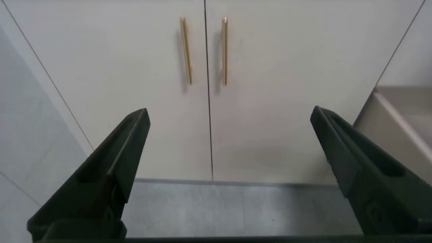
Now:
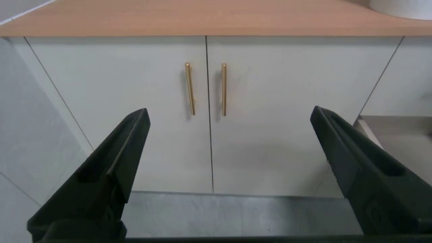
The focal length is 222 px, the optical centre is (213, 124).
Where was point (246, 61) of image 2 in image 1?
[249, 18]
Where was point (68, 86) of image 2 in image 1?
[50, 51]
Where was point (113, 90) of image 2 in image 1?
[101, 56]
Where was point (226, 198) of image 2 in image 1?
[226, 188]
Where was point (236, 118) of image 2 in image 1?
[238, 90]
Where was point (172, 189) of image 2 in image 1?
[168, 176]
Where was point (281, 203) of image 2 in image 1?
[285, 192]
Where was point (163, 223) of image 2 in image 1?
[158, 213]
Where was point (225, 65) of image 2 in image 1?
[225, 20]
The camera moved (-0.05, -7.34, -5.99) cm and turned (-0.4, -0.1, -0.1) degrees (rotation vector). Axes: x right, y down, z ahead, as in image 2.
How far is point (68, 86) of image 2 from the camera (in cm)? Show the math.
Same point in image 1: (50, 51)
Lens distortion: small
With the camera's turn undone = (50, 51) rotated by (0.4, 0.1, 0.1) degrees = (50, 49)
Shift in y = 49 − 86 = -37 px
Pixels from centre = 49 − 124 = -75 px
Depth = (focal length × move down − pixels from centre × move ahead) / shift = (222 × (-7.34) − (-75) × (-5.99)) / (-37) = (-1629.48 − 449.25) / (-37) = -2078.73 / (-37) = 56.2 cm
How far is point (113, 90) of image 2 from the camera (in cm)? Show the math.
Same point in image 1: (101, 56)
Lens distortion: small
With the camera's turn undone = (101, 56) rotated by (0.4, 0.1, 0.1) degrees = (101, 54)
Shift in y = 54 − 90 = -36 px
Pixels from centre = 54 − 124 = -70 px
Depth = (focal length × move down − pixels from centre × move ahead) / shift = (222 × (-7.34) − (-70) × (-5.99)) / (-36) = (-1629.48 − 419.3) / (-36) = -2048.78 / (-36) = 56.9 cm
